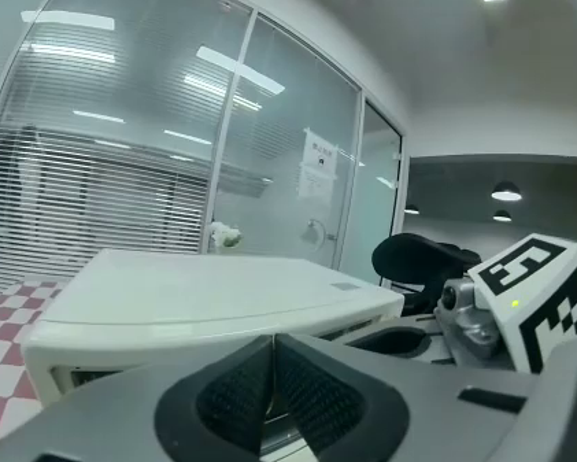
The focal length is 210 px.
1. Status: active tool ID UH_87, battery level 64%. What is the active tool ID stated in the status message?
UH_87
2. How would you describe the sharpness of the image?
Somewhat soft and slightly blurred.
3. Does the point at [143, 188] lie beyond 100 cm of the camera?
no
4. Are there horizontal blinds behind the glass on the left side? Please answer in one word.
Yes
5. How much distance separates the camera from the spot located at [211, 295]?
around 19.6 cm
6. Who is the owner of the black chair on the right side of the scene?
The owner of the chair cannot be determined from the photo.
